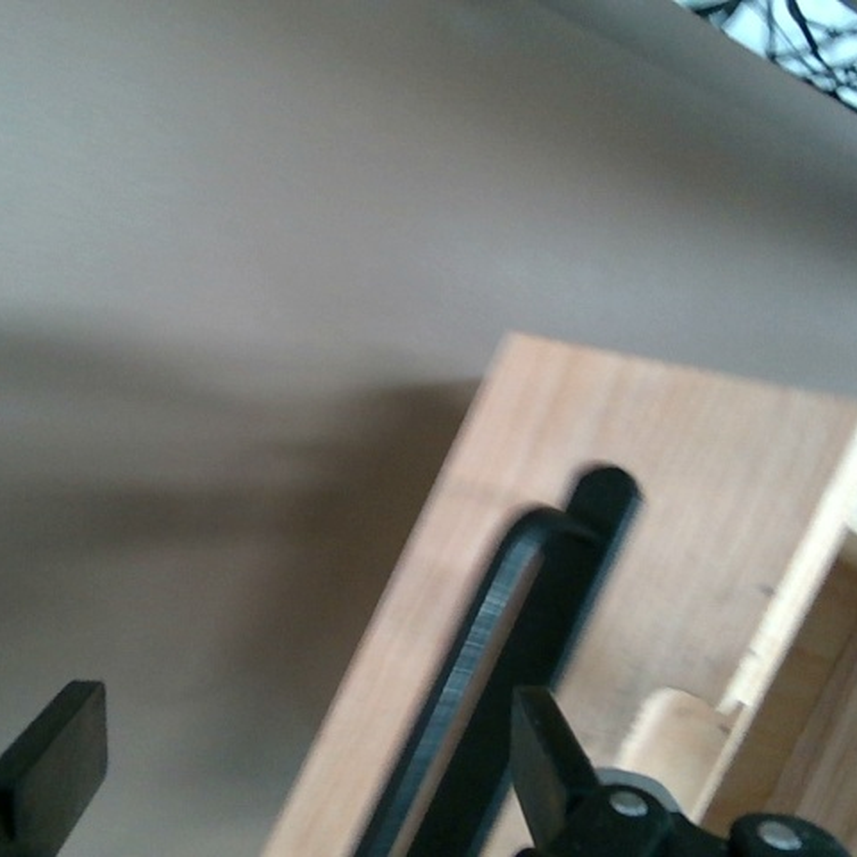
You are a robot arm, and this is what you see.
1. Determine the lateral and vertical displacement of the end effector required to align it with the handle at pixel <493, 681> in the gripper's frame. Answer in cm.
right 5.5 centimeters, down 3.0 centimeters
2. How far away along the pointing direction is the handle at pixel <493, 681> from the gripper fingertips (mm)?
43 millimeters
